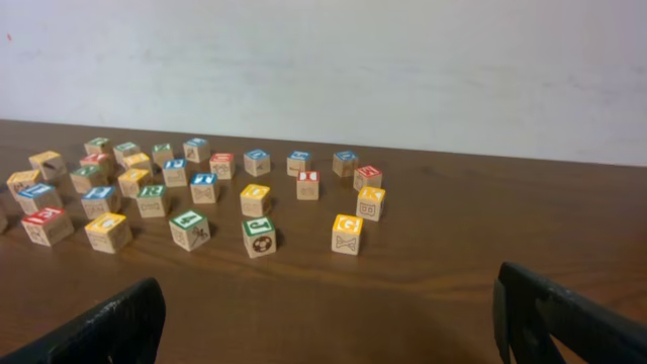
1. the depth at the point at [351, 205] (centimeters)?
44.6 centimeters
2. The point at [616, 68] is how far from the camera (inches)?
19.9 inches
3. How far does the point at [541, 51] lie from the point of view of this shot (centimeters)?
50.9 centimeters
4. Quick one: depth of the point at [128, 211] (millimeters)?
423 millimeters
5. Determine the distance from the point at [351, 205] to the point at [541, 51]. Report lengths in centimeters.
39.1 centimeters
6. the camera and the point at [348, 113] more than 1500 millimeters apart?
no
